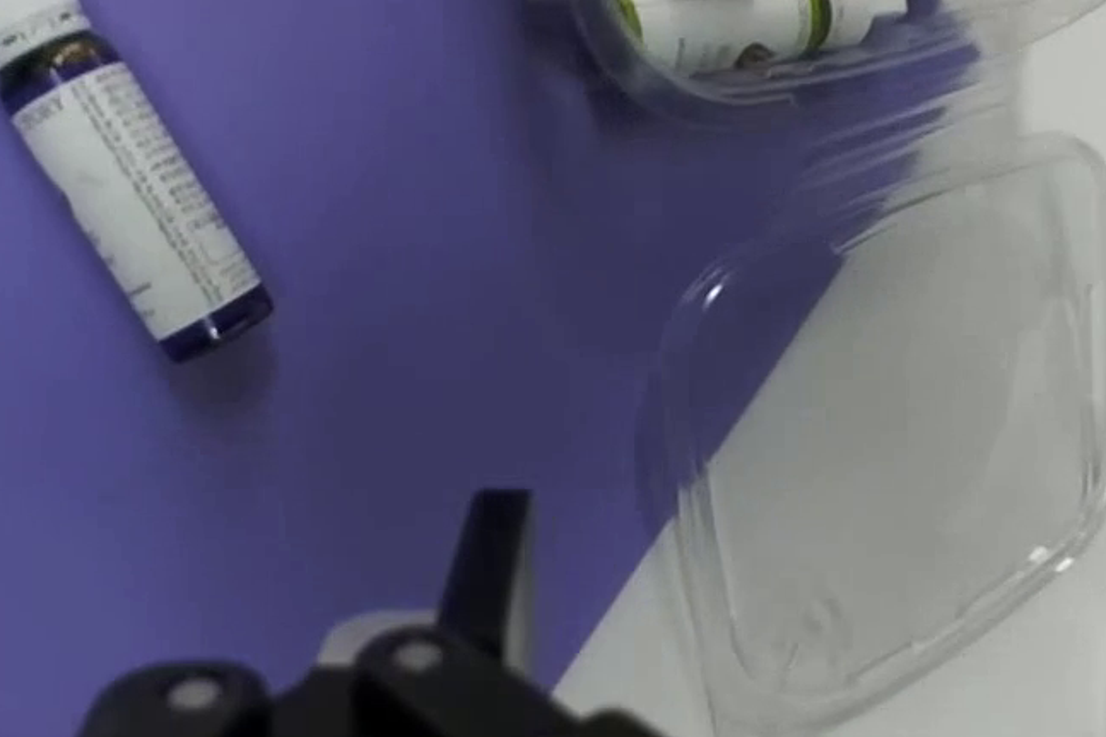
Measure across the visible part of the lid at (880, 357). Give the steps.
True span ≈ 16.0 cm
Endpoints: (875, 152), (889, 692)
Span in the image = √((889 − 875)² + (692 − 152)²) = 540 px
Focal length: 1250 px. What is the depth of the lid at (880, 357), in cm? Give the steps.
Distance from the camera = focal length × true span ÷ span in the image = 1250 × 16.0 ÷ 540 = 37.0 cm
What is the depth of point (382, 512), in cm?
28.6
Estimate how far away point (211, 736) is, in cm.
10.1
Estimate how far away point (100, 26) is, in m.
0.258
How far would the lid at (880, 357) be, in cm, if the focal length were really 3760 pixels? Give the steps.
Distance from the camera = focal length × true span ÷ span in the image = 3760 × 16.0 ÷ 540 = 111.4 cm
